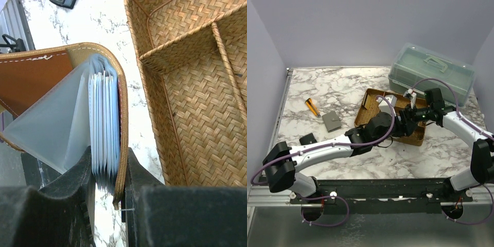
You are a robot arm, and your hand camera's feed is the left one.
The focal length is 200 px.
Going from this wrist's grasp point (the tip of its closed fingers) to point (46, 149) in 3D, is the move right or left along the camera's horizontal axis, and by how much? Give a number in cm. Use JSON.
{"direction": "left", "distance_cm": 4.8}

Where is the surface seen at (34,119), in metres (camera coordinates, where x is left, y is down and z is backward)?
(0.062, -0.003, -0.138)

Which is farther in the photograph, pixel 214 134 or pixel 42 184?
pixel 42 184

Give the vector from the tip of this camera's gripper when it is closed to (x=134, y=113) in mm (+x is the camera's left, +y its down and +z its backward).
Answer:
(-23, -36, -155)

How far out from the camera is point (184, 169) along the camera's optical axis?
249 millimetres

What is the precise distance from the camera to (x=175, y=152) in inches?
9.87

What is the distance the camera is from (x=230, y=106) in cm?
22.7

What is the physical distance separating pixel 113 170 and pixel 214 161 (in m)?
0.177

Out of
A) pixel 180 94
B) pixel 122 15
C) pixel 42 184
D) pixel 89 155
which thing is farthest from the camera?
pixel 42 184

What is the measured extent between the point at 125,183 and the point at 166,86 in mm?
213

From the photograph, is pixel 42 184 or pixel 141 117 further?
pixel 42 184

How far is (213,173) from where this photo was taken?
0.753 ft

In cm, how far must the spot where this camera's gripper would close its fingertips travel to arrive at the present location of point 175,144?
12.9

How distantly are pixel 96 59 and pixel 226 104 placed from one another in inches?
6.96

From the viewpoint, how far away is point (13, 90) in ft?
0.493

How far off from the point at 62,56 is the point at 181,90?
0.596 feet

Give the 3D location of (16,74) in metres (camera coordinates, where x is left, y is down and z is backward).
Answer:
(0.073, -0.034, -0.136)

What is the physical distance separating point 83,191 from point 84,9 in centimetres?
42.2

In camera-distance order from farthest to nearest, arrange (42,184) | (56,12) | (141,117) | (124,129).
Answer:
(56,12), (42,184), (141,117), (124,129)

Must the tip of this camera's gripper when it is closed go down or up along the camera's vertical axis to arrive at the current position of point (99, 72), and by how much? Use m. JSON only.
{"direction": "up", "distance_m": 0.047}

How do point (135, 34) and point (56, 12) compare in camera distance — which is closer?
point (135, 34)

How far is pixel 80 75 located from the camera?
120 millimetres

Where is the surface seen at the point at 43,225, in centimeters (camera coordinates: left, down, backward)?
(1.5, 2.0, -3.8)

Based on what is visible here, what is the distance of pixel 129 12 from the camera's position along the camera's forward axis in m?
0.253

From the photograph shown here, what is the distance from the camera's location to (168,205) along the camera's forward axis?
0.104 feet

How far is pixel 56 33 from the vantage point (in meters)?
0.451

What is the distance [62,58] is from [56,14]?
16.38 inches
